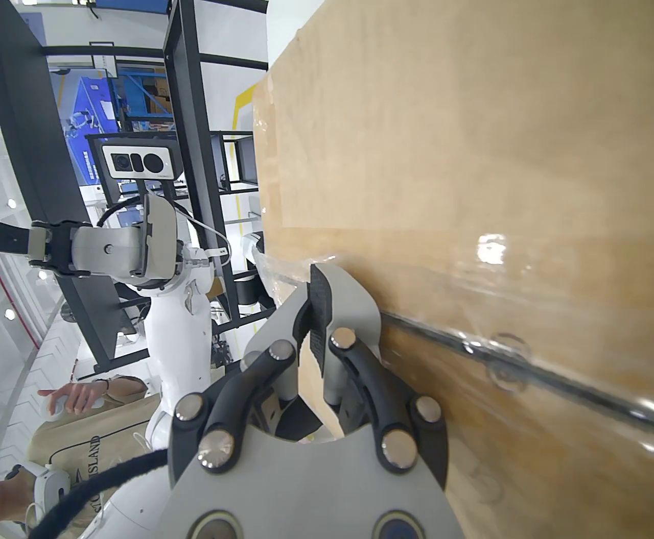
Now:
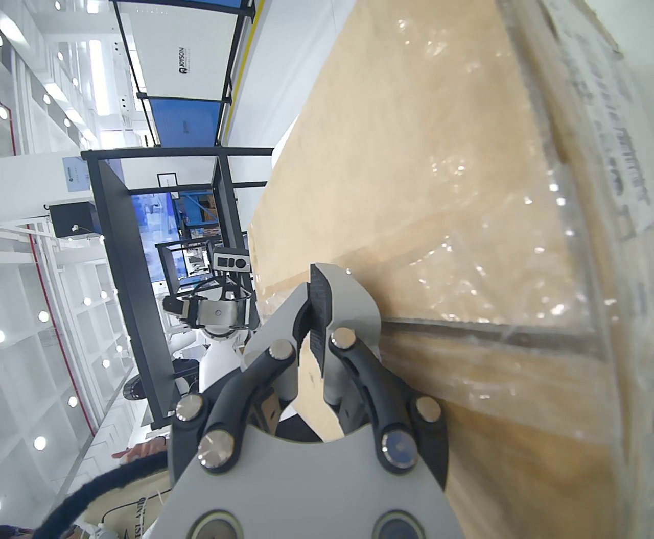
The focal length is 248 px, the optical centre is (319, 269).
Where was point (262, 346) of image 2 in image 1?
on the gripper
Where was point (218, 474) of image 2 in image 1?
on the gripper
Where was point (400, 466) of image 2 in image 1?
on the gripper
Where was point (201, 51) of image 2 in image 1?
out of view
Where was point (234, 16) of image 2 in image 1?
out of view
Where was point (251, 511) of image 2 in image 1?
on the gripper
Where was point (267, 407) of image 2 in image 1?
on the gripper
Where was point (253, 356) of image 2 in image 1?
on the gripper
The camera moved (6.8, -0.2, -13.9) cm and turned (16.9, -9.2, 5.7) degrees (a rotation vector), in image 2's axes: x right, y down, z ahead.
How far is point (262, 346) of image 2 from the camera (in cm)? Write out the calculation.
Match in image 1: it moves with the camera, so can't triangulate
Estimated depth ~ 9.2 cm
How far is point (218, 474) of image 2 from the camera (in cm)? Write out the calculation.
Match in image 1: it moves with the camera, so can't triangulate
Estimated depth ~ 5.3 cm
